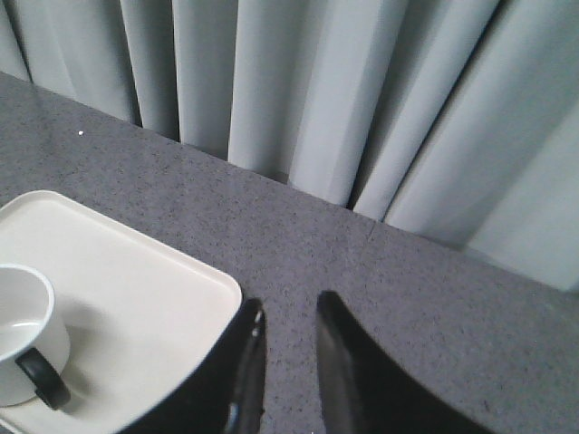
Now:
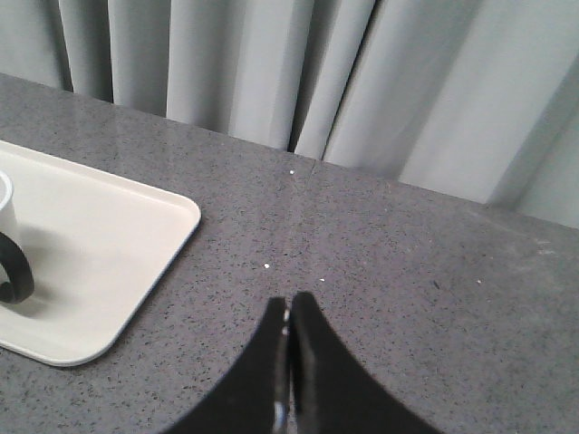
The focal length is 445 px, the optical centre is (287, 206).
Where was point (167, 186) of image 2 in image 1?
[215, 253]
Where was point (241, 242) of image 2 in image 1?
[280, 332]
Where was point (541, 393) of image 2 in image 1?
out of view
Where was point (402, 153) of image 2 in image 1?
[475, 221]
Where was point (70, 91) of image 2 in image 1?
[138, 126]
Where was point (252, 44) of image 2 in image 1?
[315, 103]
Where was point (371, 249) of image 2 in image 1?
[419, 351]
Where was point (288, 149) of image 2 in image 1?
[348, 205]
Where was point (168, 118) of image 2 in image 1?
[229, 161]
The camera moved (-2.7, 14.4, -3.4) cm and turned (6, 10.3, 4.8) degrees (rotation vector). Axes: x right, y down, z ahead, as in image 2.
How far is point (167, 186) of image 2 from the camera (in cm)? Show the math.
Match in image 1: (215, 253)
Lens distortion: small
Without the rotation = (215, 253) rotated by (-6, -10.3, -4.8) degrees = (134, 314)
Shift in y = 314 - 186 = 128 px
Pixels from centre = 314 - 206 = 108 px
Depth = (focal length * move down - pixels from centre * move ahead) / shift = (445 * 14.4 - 108 * (-3.4)) / 128 = (6408 - (-367.2)) / 128 = 6775.2 / 128 = 52.9 cm
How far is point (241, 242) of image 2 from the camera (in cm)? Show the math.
Match in image 1: (280, 332)
Lens distortion: small
Without the rotation = (280, 332) rotated by (-6, -10.3, -4.8) degrees = (210, 390)
Shift in y = 390 - 242 = 148 px
Pixels from centre = 390 - 206 = 184 px
Depth = (focal length * move down - pixels from centre * move ahead) / shift = (445 * 14.4 - 184 * (-3.4)) / 148 = (6408 - (-625.6)) / 148 = 7033.6 / 148 = 47.5 cm
